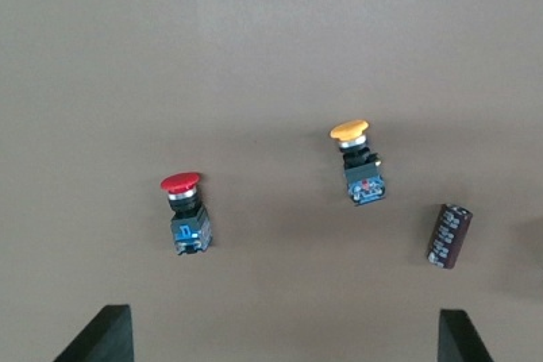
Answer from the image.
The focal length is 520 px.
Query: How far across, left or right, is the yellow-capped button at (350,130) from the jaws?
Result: Right by 3.9 centimeters.
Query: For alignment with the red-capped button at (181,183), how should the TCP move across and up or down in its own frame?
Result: Left by 12.9 centimeters, then down by 3.3 centimeters.
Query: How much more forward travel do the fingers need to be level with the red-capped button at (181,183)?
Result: 35.9 centimeters.
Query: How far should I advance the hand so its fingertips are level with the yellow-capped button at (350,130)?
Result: 35.3 centimeters.
